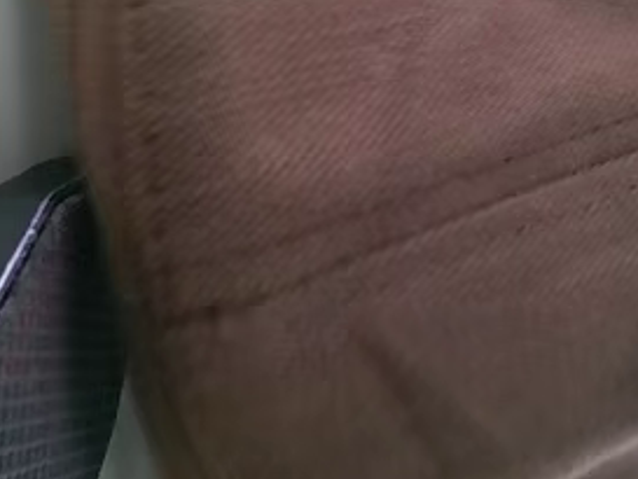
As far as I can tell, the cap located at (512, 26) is 95 mm from the camera.
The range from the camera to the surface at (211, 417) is 81 mm.
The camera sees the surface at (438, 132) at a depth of 89 mm.
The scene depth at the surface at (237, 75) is 77 mm.
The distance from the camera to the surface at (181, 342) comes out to 79 mm.
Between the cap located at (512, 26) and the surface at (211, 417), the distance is 50 mm.
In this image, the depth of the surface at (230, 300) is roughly 79 mm.
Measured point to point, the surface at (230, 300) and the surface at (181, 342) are 5 mm apart.
